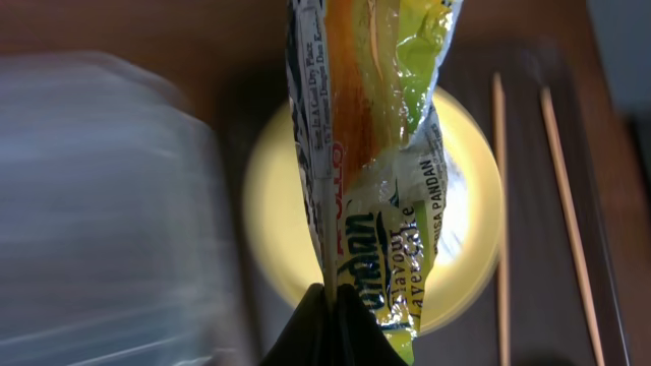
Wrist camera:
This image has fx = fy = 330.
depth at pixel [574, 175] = 28.9 cm.
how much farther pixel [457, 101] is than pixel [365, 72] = 18.4 cm.
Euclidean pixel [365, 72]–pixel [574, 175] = 28.6 cm.
